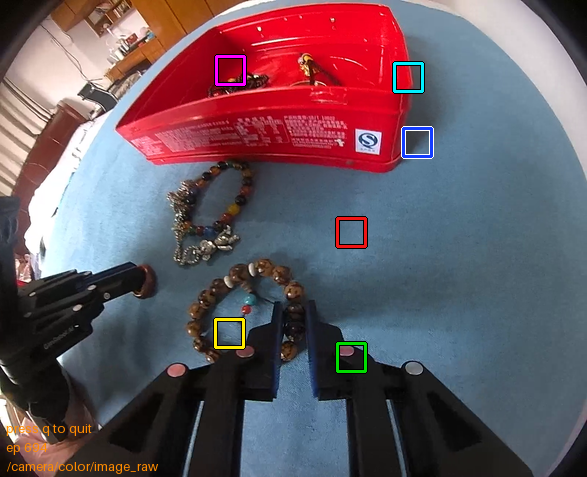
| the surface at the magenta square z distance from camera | 223 millimeters |
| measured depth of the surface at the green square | 72 millimeters |
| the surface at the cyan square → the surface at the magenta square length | 258 millimeters |
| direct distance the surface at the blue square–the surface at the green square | 150 millimeters |
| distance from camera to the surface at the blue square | 134 millimeters |
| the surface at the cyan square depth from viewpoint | 74 millimeters |
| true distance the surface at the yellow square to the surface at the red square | 93 millimeters |
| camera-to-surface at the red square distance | 127 millimeters |
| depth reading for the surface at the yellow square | 124 millimeters |
